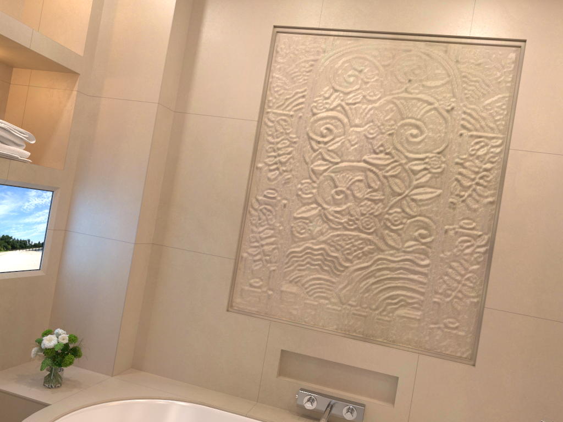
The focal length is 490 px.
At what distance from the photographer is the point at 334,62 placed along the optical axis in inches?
85.8

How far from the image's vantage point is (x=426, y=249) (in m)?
2.03

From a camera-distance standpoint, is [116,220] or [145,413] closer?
[145,413]

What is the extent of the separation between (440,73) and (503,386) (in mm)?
1290

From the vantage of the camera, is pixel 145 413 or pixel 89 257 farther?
pixel 89 257

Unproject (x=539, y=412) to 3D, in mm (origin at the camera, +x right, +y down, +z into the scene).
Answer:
(989, 774, 1867)

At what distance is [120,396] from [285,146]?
126 cm

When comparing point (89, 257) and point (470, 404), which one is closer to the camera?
point (470, 404)

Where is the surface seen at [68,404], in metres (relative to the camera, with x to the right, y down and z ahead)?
(-0.80, 0.73, 1.83)

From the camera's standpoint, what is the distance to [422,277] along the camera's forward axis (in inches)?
80.0

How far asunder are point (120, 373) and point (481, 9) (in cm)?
223

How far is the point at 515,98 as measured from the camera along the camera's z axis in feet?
6.45

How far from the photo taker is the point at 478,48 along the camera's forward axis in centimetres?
203

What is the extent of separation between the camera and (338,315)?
2.11 metres

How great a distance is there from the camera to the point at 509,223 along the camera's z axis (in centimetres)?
193

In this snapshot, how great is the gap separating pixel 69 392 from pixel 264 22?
179 centimetres

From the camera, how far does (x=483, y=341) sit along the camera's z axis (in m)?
1.93

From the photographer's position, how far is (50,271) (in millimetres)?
2230

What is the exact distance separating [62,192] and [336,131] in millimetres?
1272

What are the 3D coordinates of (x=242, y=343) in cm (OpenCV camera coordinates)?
(-18, 59, 218)

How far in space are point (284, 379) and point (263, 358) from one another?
13 centimetres
